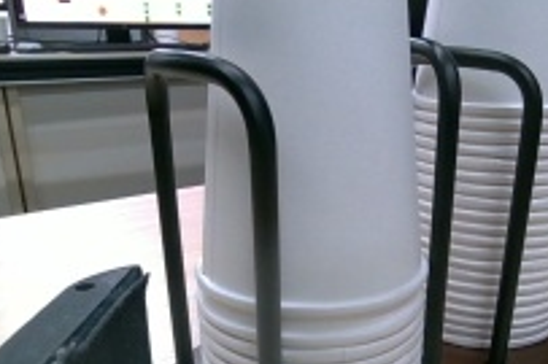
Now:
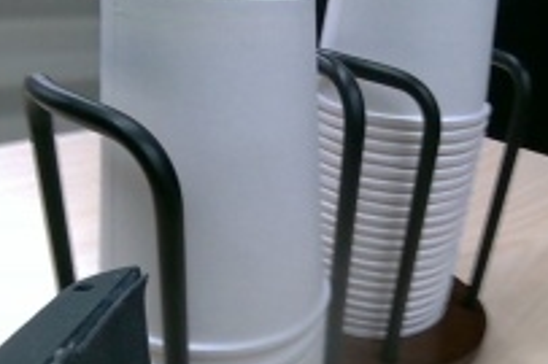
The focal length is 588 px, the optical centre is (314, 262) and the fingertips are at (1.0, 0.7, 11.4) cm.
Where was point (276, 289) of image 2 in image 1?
[372, 248]
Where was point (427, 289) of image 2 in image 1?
[538, 295]
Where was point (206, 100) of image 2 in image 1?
[301, 51]
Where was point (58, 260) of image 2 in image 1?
[168, 263]
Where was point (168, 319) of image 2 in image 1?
[261, 273]
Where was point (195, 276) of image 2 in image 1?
[289, 230]
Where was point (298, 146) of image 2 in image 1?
[389, 100]
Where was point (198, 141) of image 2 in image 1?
[293, 87]
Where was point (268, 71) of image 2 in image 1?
[359, 23]
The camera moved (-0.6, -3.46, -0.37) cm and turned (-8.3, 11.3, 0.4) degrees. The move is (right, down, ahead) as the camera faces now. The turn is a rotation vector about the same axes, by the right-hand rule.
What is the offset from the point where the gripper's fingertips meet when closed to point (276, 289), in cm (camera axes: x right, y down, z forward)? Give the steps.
Same point in image 1: (372, 248)
Lens distortion: small
With the camera's turn undone = (372, 248) rotated by (8.3, -11.3, -0.4) degrees = (255, 162)
Parallax in y = 162 - 289 = -127 px
Pixels from centre = 162 - 262 = -100 px
Depth = (focal length * move down - pixels from centre * move ahead) / parallax = (588 * (-3.46) - (-100) * (-0.37)) / (-127) = (-2034.48 - 37) / (-127) = -2071.48 / (-127) = 16.3 cm
Right of the camera = (x - centre x) * depth / focal length = (276 - 314) * 16.3 / 588 = -1.1 cm
Down from the camera = (y - centre y) * depth / focal length = (289 - 262) * 16.3 / 588 = 0.7 cm
From the fingertips = (right, down, depth) - fingertips = (-1.1, 0.7, 16.3) - (1.0, 0.7, 11.4) = (-2.1, 0.0, 4.9) cm
If I closed now, would that point be between the fingertips? no
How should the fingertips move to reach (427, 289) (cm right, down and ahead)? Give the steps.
Same point in image 1: (538, 295)
Lens distortion: small
With the camera's turn undone = (538, 295) rotated by (8.3, -11.3, -0.4) degrees = (413, 209)
Parallax in y = 209 - 289 = -80 px
Pixels from centre = 209 - 262 = -53 px
Depth = (focal length * move down - pixels from centre * move ahead) / parallax = (588 * (-3.46) - (-53) * (-0.37)) / (-80) = (-2034.48 - 19.61) / (-80) = -2054.09 / (-80) = 25.7 cm
Right of the camera = (x - centre x) * depth / focal length = (427 - 314) * 25.7 / 588 = 4.9 cm
Down from the camera = (y - centre y) * depth / focal length = (289 - 262) * 25.7 / 588 = 1.2 cm
From the fingertips = (right, down, depth) - fingertips = (4.9, 1.2, 25.7) - (1.0, 0.7, 11.4) = (3.9, 0.5, 14.3) cm
If I closed now, would that point be between the fingertips? no
